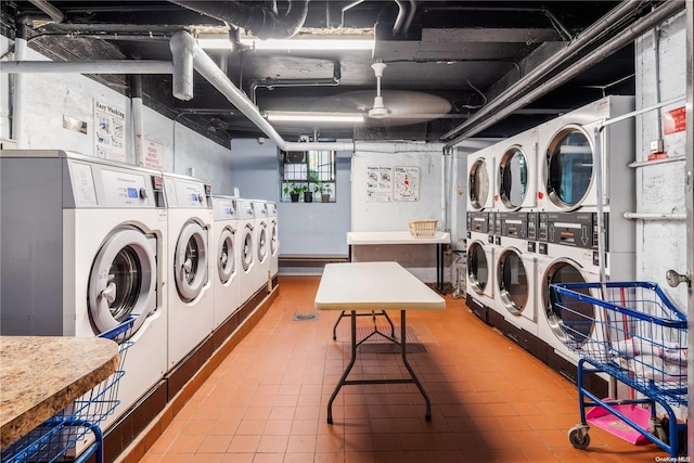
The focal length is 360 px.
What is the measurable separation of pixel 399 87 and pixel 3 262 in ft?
15.2

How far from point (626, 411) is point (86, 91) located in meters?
4.88

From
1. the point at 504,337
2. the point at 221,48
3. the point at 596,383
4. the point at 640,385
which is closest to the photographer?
the point at 640,385

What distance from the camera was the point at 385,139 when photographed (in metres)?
6.18

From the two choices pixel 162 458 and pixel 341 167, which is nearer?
pixel 162 458

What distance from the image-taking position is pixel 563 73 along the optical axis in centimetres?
279

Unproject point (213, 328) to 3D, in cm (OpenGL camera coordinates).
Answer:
(-115, -83, -309)

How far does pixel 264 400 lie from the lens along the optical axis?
2.55 metres

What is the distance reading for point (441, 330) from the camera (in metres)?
4.08

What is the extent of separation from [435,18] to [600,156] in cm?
157

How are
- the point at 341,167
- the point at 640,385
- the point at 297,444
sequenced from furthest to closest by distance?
the point at 341,167 → the point at 297,444 → the point at 640,385

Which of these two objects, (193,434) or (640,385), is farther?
(193,434)

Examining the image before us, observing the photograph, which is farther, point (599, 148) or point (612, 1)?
point (612, 1)

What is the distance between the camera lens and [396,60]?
12.3 feet

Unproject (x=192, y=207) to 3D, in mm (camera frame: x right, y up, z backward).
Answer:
(-1163, 180, -2703)

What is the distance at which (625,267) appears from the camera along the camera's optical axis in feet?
7.70

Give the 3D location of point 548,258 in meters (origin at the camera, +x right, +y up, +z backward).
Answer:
(1.66, -0.22, -2.96)

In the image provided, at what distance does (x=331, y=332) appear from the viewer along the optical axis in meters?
4.02

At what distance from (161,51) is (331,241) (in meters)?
4.52

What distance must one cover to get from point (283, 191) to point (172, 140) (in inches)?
112

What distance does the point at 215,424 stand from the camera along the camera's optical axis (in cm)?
228

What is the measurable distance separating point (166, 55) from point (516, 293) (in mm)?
4653

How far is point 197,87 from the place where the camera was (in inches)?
190
